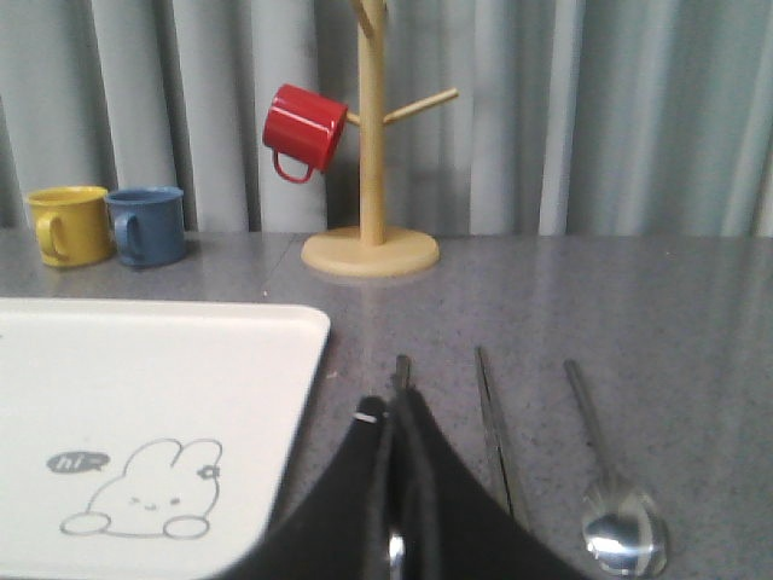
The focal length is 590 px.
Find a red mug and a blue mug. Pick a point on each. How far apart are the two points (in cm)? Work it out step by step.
Red mug: at (304, 121), depth: about 59.1 cm
Blue mug: at (146, 214), depth: about 59.9 cm
Gap in the image plane: about 18.4 cm
Depth gap = 59.9 - 59.1 = 0.8 cm
Total distance = sqrt(gap in the image plane^2 + depth gap^2) = sqrt(18.4^2 + 0.8^2) = 18.4 cm
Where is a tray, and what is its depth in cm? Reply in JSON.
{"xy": [151, 413], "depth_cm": 35.4}
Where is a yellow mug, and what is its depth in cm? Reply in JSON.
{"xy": [70, 214], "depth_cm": 59.5}
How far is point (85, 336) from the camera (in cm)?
45.1
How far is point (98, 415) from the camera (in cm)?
35.3
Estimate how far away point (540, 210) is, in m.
0.72
